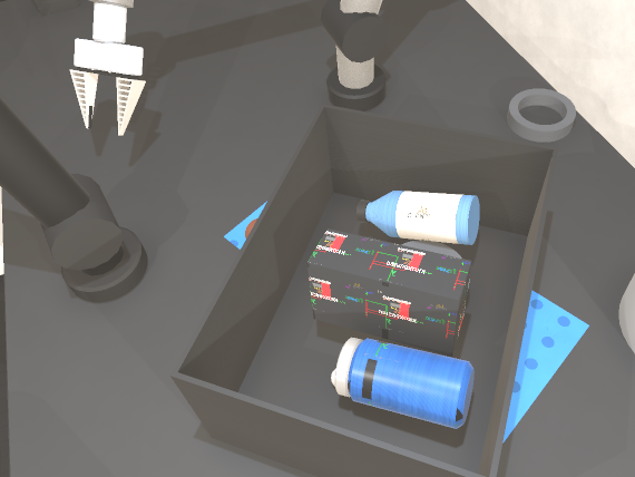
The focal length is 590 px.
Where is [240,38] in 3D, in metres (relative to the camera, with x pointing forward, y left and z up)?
(1.180, 0.154, 0.399)

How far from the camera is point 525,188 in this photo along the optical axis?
752 millimetres

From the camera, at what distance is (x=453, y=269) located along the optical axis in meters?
0.624

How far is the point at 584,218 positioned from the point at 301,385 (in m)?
0.462

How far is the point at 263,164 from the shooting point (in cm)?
95.8

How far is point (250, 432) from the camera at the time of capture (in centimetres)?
61.5

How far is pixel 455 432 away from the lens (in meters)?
0.666

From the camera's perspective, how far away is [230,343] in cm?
66.3

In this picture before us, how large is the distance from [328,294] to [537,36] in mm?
822

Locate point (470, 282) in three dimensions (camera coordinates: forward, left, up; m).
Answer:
(0.783, -0.203, -0.058)

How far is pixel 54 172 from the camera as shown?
0.678 m

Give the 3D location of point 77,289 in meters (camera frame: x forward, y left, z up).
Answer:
(0.802, 0.321, -0.068)

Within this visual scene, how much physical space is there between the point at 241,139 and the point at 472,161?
0.417 meters

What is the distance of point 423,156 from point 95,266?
0.450 meters

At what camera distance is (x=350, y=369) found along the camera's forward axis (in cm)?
63.9

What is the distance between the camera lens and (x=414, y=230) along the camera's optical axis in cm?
74.9

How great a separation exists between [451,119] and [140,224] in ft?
1.732
